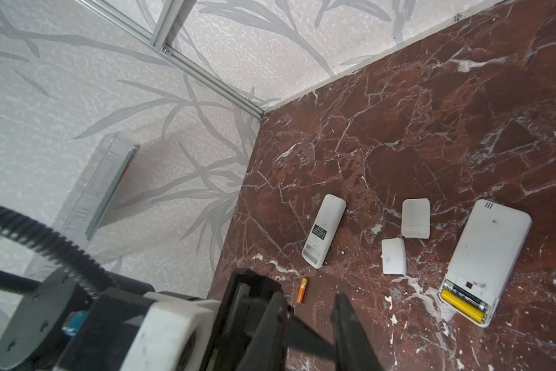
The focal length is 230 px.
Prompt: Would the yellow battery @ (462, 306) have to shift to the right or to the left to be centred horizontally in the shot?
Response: Left

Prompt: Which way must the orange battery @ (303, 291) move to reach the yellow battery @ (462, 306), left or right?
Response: Right

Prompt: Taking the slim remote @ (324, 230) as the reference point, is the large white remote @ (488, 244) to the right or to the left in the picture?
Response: Right

